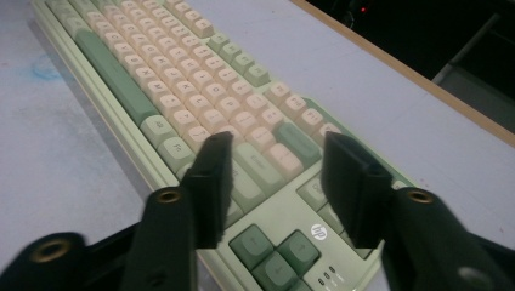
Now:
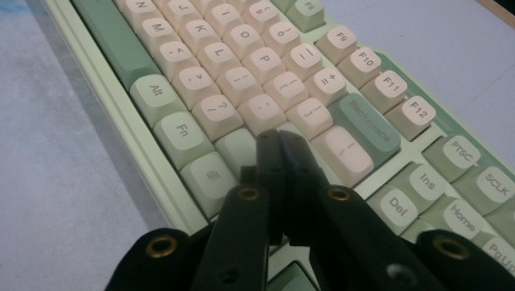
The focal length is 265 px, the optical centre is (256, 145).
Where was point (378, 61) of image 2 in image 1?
[303, 103]
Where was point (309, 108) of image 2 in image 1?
[259, 133]
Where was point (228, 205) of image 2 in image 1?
on the gripper
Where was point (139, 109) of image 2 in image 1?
[146, 138]
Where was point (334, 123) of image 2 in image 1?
[276, 141]
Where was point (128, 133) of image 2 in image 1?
[140, 152]
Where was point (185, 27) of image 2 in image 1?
[175, 85]
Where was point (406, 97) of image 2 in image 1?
[324, 124]
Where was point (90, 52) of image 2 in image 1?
[112, 103]
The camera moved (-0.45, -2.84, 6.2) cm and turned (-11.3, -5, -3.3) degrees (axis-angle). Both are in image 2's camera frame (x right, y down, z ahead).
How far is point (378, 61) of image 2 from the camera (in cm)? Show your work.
In image 1: (303, 103)
Lens distortion: small
Corrected for the turn = (303, 103) rotated by (11.3, 5, 3.3) degrees = (335, 49)
Parallax in x = 335 − 378 = -43 px
Pixels from centre = 335 − 256 = 79 px
Depth = (focal length × move right − pixels from centre × move ahead) ÷ parallax = (265 × (-0.45) − 79 × 6.2) ÷ (-43) = (-119.25 − 489.8) ÷ (-43) = -609.05 ÷ (-43) = 14.2 cm
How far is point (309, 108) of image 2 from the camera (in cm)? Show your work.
In image 1: (259, 133)
Lens distortion: small
Corrected for the turn = (259, 133) rotated by (11.3, 5, 3.3) degrees = (285, 80)
Parallax in y = 80 − 108 = -28 px
Pixels from centre = 80 − 145 = -65 px
Depth = (focal length × move down − pixels from centre × move ahead) ÷ parallax = (265 × (-2.84) − (-65) × 6.2) ÷ (-28) = (-752.6 − (-403)) ÷ (-28) = -349.6 ÷ (-28) = 12.5 cm
